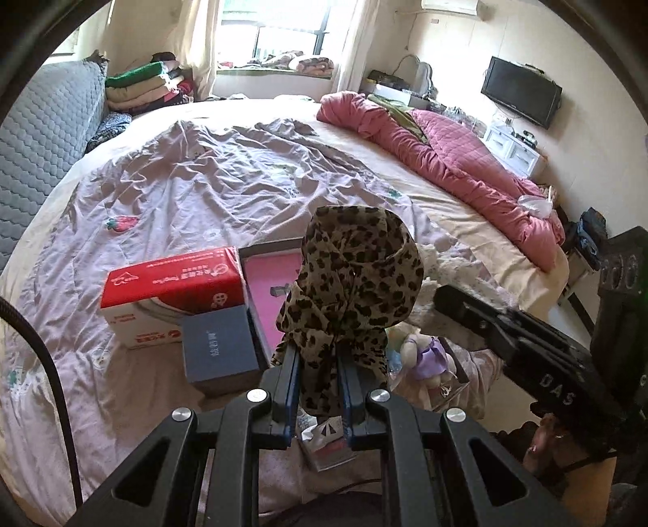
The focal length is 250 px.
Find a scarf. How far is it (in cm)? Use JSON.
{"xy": [356, 279], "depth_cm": 11.1}
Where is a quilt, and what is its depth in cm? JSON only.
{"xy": [453, 153], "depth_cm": 76.0}
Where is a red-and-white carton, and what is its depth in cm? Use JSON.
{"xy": [170, 291], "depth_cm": 22.6}
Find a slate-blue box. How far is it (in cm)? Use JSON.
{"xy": [220, 348], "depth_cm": 22.2}
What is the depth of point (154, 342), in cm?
25.1
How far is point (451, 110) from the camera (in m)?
1.906
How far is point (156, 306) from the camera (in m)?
0.220
